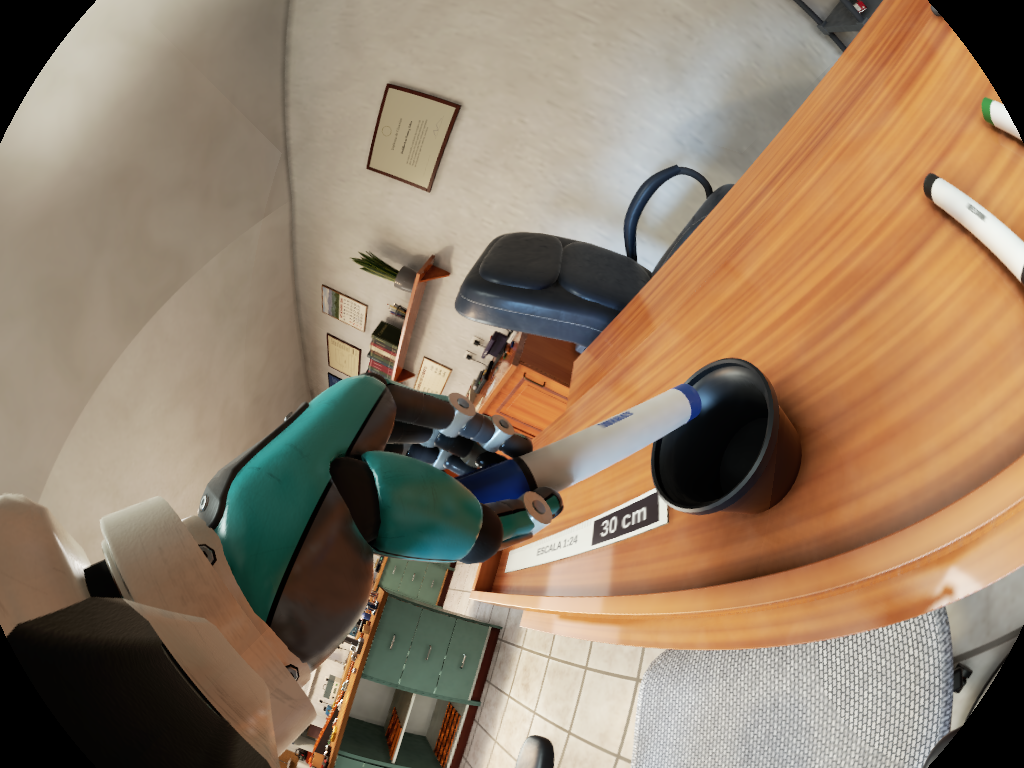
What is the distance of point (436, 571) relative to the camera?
357.9 cm

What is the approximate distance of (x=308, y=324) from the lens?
2.751 meters

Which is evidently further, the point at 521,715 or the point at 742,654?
the point at 521,715

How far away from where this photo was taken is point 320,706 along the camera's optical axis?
7.848ft

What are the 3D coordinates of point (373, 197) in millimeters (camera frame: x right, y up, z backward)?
(-812, 1094, -1681)

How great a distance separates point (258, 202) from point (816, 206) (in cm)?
239.7

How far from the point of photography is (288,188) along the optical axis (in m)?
1.655

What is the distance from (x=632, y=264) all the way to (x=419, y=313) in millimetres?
1713

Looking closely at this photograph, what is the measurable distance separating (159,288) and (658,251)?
8.454 feet

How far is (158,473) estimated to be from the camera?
128.6 centimetres

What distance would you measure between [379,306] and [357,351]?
68.9 cm

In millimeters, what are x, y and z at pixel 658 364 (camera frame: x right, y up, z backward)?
(150, 20, -328)

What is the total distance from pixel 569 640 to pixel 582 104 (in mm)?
2460

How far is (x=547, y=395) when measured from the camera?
1740mm

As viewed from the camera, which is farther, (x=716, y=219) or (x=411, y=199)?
(x=411, y=199)

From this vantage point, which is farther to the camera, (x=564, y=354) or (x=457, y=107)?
(x=564, y=354)

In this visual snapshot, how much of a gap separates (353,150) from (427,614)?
2.835 m

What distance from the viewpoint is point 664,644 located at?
21.7 cm

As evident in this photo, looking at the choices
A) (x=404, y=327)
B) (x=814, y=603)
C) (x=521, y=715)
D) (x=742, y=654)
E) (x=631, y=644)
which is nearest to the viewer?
(x=814, y=603)

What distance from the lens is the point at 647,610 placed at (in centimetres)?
16.0

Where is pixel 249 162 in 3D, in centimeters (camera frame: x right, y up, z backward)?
(-147.8, 124.7, -122.3)

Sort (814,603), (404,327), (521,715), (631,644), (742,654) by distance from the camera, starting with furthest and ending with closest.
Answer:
1. (404,327)
2. (521,715)
3. (742,654)
4. (631,644)
5. (814,603)

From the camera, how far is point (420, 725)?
1734 mm
